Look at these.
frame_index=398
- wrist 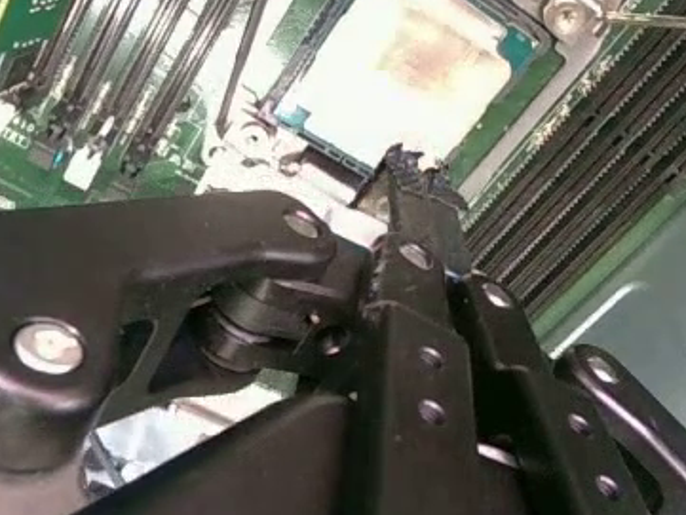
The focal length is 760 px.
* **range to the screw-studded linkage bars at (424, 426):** 7.9 cm
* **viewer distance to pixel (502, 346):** 11.2 cm
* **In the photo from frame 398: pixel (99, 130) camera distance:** 19.6 cm
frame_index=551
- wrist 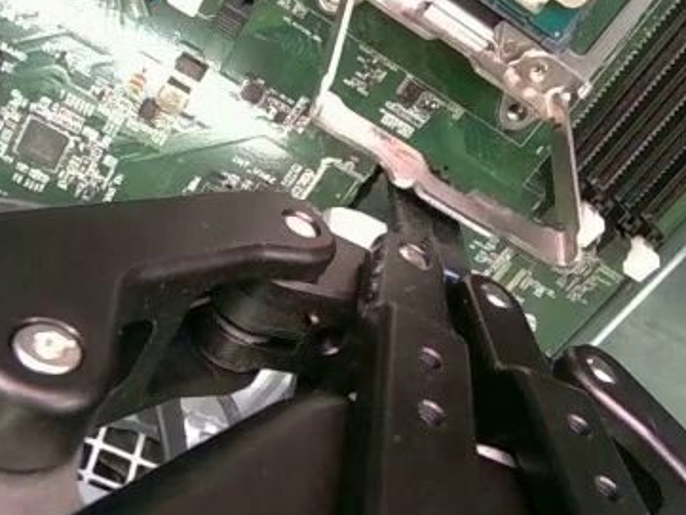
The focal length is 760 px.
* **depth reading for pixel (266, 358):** 11.3 cm
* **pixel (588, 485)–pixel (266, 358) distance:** 4.9 cm
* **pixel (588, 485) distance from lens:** 8.3 cm
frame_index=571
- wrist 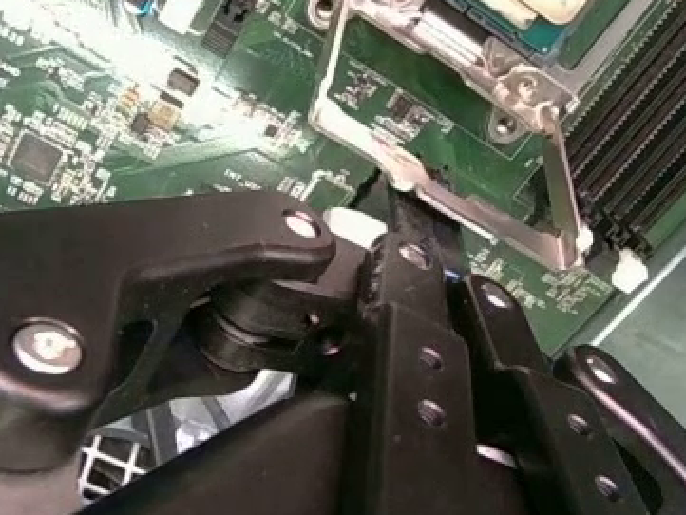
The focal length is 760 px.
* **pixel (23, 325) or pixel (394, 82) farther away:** pixel (394, 82)
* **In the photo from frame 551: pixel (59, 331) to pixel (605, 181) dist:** 16.6 cm
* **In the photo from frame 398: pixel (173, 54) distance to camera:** 19.0 cm
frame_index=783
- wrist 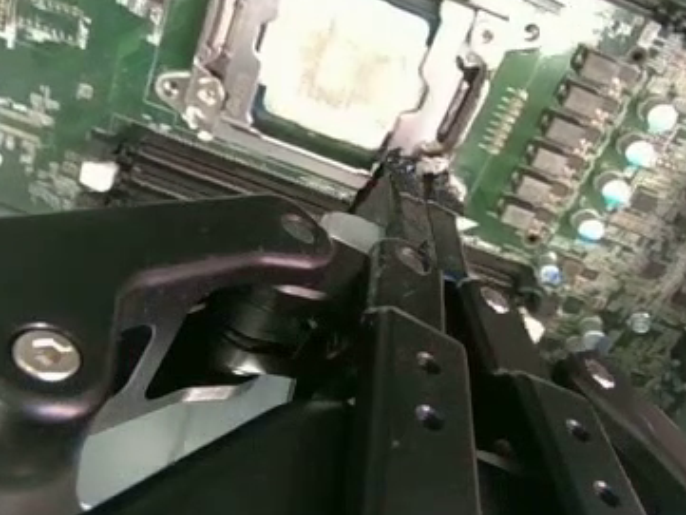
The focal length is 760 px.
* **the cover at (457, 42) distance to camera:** 21.1 cm
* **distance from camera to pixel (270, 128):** 23.4 cm
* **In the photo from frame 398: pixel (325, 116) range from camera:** 19.3 cm
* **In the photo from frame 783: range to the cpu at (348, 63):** 21.6 cm
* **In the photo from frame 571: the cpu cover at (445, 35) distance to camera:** 18.1 cm
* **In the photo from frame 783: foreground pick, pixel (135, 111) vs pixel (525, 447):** pixel (525, 447)
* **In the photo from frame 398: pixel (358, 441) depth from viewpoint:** 7.7 cm
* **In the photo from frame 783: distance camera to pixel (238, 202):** 10.9 cm
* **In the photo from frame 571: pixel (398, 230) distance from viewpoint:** 14.0 cm
